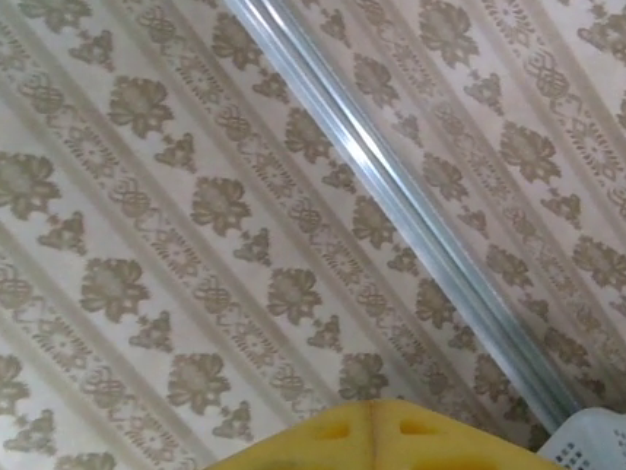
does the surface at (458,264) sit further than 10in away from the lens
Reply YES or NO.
YES.
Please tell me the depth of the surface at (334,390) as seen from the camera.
Looks like 27.0in.
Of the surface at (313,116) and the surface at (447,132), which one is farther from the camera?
The surface at (313,116) is further.
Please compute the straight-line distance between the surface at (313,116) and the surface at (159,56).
Looks like 7.3in.
